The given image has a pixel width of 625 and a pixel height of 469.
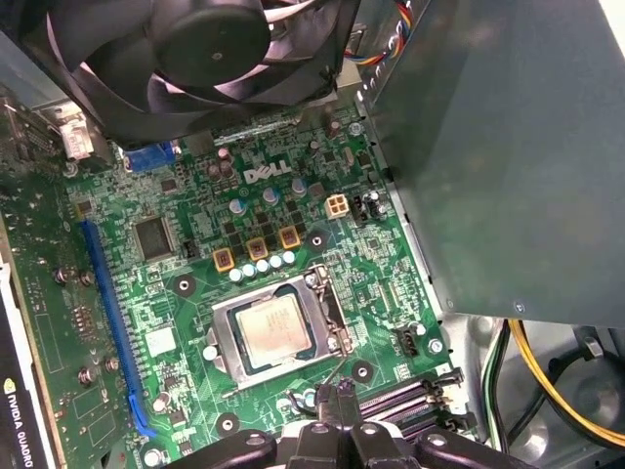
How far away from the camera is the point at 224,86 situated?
15.9 centimetres

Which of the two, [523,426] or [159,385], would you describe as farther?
[523,426]

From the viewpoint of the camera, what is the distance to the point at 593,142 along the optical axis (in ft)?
0.331

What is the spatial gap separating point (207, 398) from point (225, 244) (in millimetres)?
80

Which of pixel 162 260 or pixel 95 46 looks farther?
pixel 162 260

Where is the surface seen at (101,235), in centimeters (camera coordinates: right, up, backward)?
(-11.3, 0.2, -20.4)

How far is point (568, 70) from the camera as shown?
10.1cm

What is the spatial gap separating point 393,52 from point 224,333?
161 millimetres

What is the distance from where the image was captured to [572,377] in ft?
0.765

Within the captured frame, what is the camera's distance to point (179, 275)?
0.206m

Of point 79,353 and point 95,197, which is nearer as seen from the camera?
point 79,353

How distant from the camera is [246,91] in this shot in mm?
165

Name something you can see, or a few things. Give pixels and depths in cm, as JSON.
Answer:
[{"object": "green motherboard", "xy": [146, 294], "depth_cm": 20.2}, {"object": "card", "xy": [16, 390], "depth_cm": 12.6}, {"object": "grey metal power supply box", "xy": [509, 148], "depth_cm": 13.2}, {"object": "black fan", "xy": [195, 49], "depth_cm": 11.7}, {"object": "cpu", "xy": [276, 329], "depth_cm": 20.1}]

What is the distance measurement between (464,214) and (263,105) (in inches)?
4.02

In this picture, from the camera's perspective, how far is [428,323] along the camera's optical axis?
0.217 m

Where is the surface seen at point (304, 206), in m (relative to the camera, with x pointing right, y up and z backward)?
(-0.005, 0.018, -0.219)

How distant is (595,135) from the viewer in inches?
3.94

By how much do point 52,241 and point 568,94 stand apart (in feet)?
0.622
